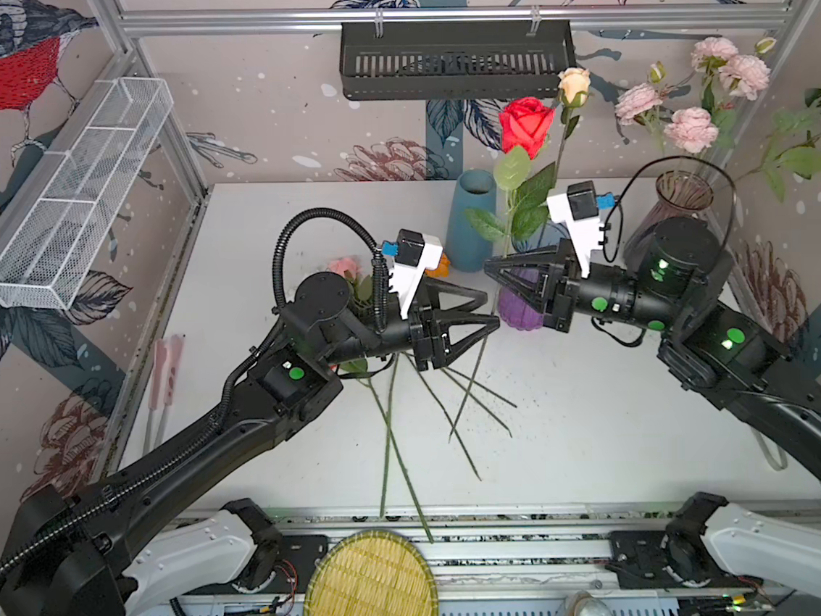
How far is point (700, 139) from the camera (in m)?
0.867
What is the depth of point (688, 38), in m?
1.022
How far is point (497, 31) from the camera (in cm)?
95.7
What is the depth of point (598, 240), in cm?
54.8
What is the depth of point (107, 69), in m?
0.947
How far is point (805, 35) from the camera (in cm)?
95.8
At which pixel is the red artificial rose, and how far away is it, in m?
(791, 148), 0.814 m
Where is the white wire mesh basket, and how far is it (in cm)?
(41, 273), 70.2 cm
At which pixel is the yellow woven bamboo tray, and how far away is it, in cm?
(371, 606), 70.4 cm
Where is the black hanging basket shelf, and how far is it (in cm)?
(433, 57), 110.3 cm
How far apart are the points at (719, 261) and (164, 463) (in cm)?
51.6
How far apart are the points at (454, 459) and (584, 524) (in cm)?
21.7
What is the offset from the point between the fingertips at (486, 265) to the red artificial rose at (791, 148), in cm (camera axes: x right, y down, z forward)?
49.8, -16.6, 21.7
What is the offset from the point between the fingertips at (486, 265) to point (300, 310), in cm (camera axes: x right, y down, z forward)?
-19.4, 4.0, -7.3
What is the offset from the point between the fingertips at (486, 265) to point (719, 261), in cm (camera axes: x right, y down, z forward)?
18.9, -1.3, -13.3
